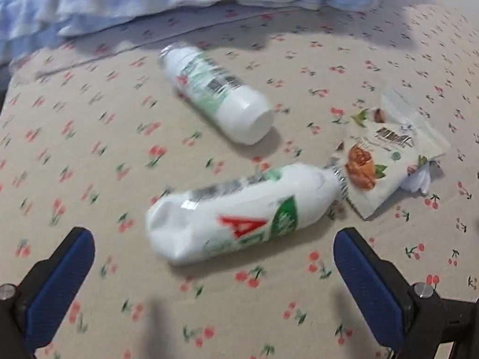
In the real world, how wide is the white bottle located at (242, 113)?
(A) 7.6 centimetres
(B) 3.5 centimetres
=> B
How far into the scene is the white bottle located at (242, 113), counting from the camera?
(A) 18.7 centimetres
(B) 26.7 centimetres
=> A
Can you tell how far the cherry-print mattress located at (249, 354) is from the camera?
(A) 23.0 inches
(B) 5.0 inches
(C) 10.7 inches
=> B
